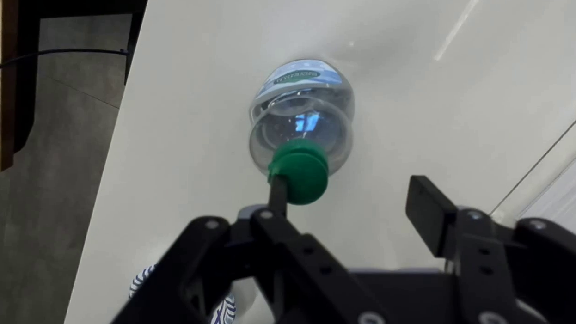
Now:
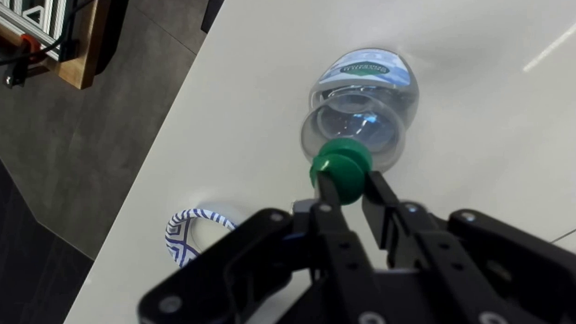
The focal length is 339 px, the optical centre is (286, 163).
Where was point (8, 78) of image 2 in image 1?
out of view
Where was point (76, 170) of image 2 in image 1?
[17, 264]
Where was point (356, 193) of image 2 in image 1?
moved
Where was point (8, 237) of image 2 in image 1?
out of view
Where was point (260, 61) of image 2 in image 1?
[190, 96]
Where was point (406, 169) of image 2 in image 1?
[359, 168]
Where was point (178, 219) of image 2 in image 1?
[140, 280]
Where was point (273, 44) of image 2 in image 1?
[199, 76]
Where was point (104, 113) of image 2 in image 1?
[37, 195]
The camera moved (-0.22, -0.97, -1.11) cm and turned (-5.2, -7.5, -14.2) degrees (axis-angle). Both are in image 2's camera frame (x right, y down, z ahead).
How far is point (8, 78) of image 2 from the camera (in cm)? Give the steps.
Same point in image 1: out of view, so can't triangulate
Depth by eye ≈ 59.5 cm
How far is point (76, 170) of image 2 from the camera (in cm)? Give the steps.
Same point in image 1: (17, 264)
Lens distortion: small
Corrected for the turn = (17, 264) rotated by (5.2, 7.5, 14.2) degrees = (75, 168)
Parallax in y = 168 − 170 = -2 px, too small to triangulate
Depth by eye ≈ 189.6 cm
